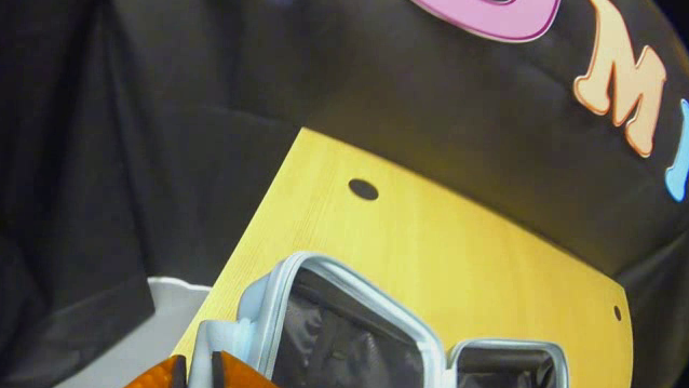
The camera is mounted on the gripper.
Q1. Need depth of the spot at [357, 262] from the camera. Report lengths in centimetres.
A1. about 44.0 cm

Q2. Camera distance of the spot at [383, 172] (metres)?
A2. about 0.641 m

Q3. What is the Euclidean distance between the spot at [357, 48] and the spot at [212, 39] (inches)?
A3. about 9.8 in

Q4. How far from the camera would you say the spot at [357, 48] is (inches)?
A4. about 21.2 in

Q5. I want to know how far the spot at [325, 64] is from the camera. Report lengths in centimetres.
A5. about 56.0 cm

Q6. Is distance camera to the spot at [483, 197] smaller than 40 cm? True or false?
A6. false

